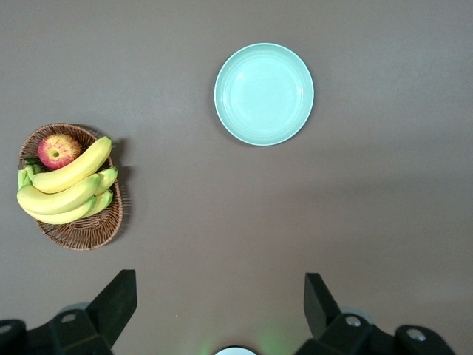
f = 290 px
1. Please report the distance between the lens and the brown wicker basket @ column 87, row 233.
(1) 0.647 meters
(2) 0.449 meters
1
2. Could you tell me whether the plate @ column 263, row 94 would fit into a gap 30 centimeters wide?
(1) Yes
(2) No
1
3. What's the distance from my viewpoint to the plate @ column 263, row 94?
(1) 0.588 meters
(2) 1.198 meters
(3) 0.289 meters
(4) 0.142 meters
1
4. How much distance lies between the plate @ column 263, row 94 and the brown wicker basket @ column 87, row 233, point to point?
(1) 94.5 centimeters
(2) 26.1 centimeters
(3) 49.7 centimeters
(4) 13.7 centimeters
3
